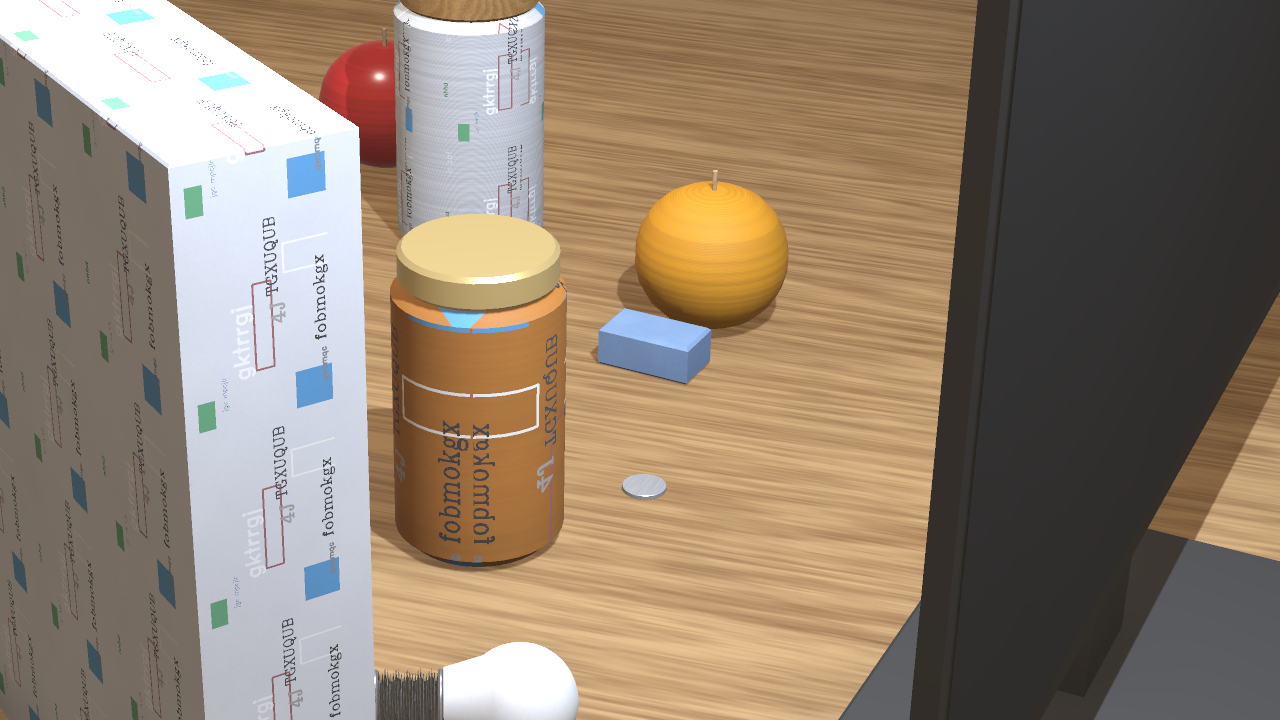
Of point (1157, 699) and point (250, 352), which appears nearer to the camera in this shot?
point (250, 352)

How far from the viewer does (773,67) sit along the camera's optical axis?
1.56m

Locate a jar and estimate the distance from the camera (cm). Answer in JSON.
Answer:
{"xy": [478, 388], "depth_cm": 96.2}

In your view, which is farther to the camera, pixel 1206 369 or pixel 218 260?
pixel 1206 369

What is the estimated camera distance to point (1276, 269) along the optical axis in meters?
1.07

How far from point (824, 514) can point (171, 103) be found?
45.5cm

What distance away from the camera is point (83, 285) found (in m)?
0.71

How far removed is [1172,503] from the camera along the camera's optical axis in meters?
1.07

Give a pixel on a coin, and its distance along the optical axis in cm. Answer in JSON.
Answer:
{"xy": [644, 486], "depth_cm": 106.7}

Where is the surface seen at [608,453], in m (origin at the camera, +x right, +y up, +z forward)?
(-0.014, -0.043, 1.097)

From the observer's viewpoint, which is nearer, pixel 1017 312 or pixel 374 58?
pixel 1017 312

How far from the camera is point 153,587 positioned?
2.387 feet

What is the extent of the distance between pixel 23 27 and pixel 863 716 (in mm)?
399

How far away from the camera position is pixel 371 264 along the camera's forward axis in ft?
4.17

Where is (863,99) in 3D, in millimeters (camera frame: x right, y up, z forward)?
(141, 164, 1512)

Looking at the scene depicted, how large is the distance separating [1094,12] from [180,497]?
0.29m

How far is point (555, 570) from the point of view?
1.01 meters

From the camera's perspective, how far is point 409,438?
98.7cm

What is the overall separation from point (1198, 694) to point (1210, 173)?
20.5 cm
